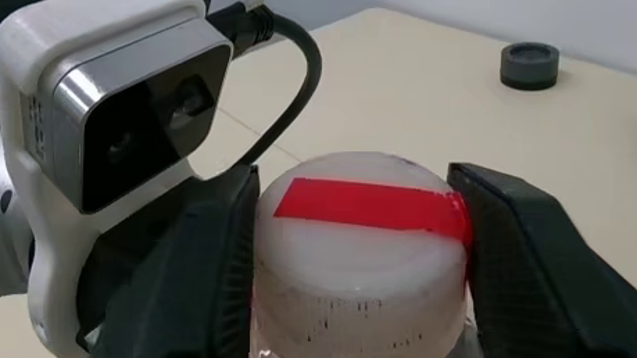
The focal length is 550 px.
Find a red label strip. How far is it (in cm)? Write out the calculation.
Location: (353, 203)
Endpoints: (286, 192), (467, 221)
Span in pixels = sqrt((467 - 286)**2 + (221 - 192)**2) = 183 px
Real span ~ 3.2 cm
Distance from the camera = focal length * real span / span in pixels = 550 * 3.2 / 183 = 9.6 cm
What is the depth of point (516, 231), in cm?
7.0
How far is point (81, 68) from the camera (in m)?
0.103
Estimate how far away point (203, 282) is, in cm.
6.3
